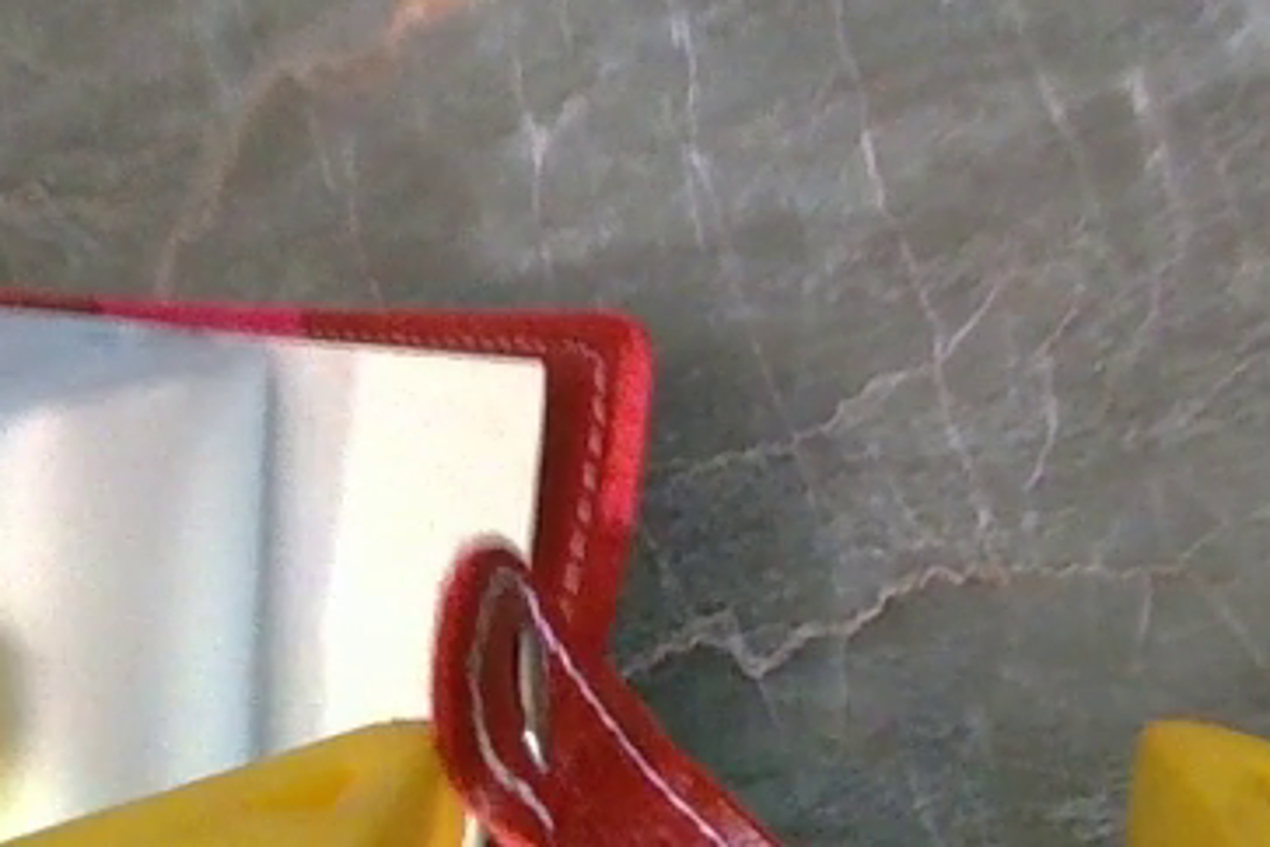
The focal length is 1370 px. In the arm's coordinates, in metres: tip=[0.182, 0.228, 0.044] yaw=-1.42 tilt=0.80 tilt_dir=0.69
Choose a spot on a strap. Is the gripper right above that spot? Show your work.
Strap: at (582, 831)
Spot straight below the gripper: (974, 737)
Error right in the picture ≈ -0.019 m
Error up in the picture ≈ -0.004 m
Picture right, in the arm's axes = (cos(yaw), sin(yaw)) = (cos(-1.42), sin(-1.42)) = (0.150, -0.989)
Picture up, in the arm's axes = (-sin(yaw), cos(yaw)) = (0.989, 0.150)
Move = error right × picture right + error up × picture up = -0.019 × (0.150, -0.989) + (-0.004) × (0.989, 0.150) = (-0.007, 0.018) m
Goal = tip + move = (0.182, 0.228) + (-0.007, 0.018) = (0.175, 0.246) m
Distance to move = √((-0.007)² + 0.018²) = 0.019 m
Lined up (within 0.02 m)? 0.019 < 0.02, so yes
